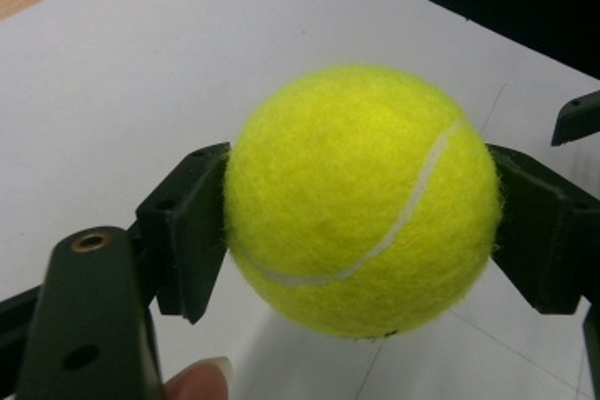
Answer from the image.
Q: what is distance of the tennis ball to the camera
I need it in cm.
A: 7.6
Q: Before I do anything, I need to know how wide the tennis ball is. I need it in cm.
A: 6.8
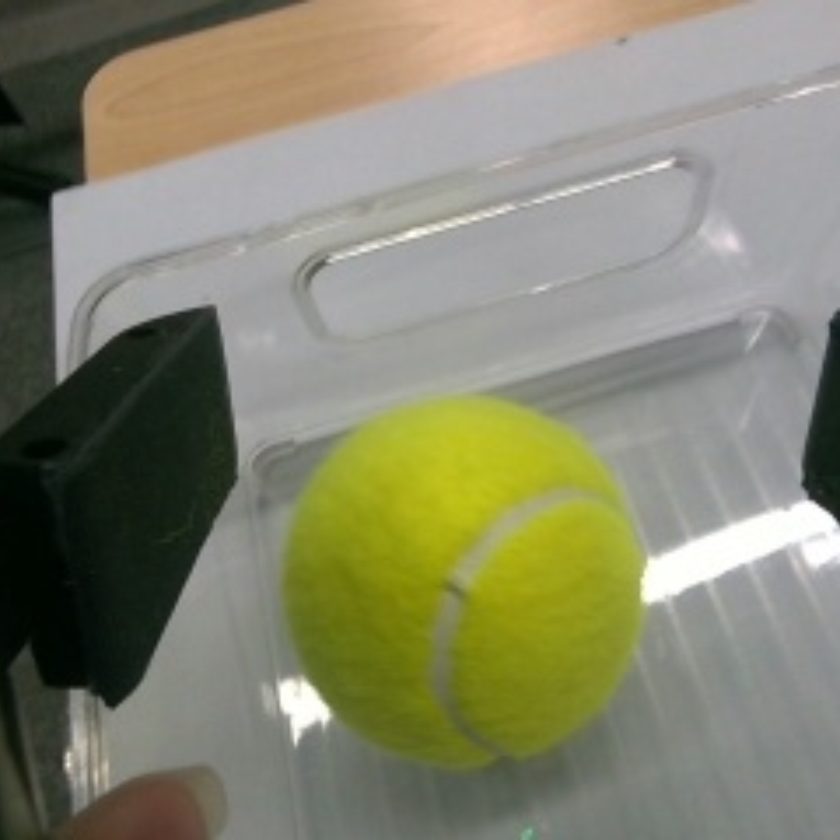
Q: what is distance of the tennis ball to the camera
I need it in cm.
A: 11.1
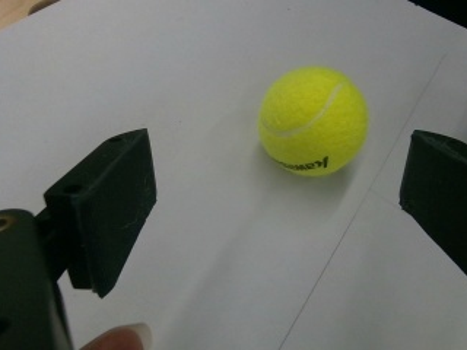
Q: what is distance of the tennis ball to the camera
I need it in cm.
A: 16.8
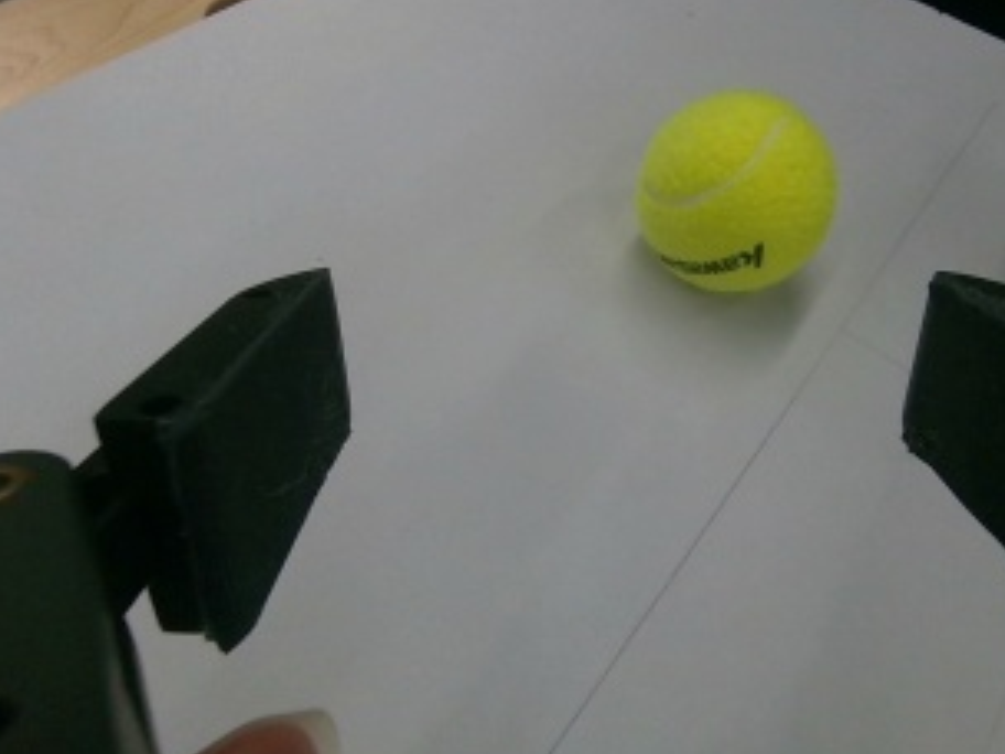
Q: what is distance of the tennis ball to the camera
I need it in cm.
A: 21.6
